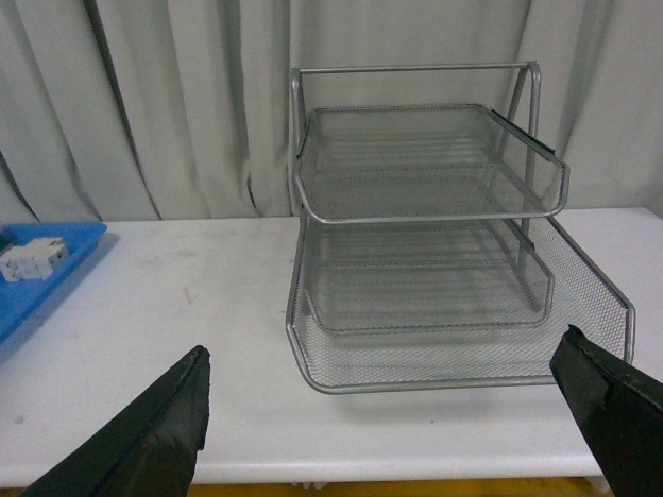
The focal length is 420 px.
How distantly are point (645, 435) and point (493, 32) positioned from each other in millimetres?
656

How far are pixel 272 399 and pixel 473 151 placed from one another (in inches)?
18.97

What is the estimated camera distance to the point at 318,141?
24.19 inches

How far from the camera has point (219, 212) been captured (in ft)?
2.38

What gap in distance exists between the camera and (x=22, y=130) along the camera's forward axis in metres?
0.64

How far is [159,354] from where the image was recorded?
47.6 centimetres

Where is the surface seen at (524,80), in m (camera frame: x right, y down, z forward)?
(0.256, -0.224, 0.559)

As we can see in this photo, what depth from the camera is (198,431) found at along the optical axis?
0.09m

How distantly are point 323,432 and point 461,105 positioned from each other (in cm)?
50.8

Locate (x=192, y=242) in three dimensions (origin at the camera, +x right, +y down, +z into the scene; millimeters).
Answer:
(-225, -9, 686)

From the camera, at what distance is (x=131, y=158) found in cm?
67.3

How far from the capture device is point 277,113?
0.63 metres

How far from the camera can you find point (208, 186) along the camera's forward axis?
27.10 inches

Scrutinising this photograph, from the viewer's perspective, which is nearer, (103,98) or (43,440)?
(43,440)

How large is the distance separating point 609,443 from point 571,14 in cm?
66.4

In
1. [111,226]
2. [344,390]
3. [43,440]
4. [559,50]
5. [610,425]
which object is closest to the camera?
[610,425]

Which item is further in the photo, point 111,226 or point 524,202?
point 111,226

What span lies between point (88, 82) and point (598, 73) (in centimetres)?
73.2

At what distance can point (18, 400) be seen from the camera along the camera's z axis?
1.382 feet

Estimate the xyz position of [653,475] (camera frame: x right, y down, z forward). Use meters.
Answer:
(0.056, 0.039, 0.072)

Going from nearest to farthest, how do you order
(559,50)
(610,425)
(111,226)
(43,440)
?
(610,425)
(43,440)
(559,50)
(111,226)

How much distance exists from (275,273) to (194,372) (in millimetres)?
519
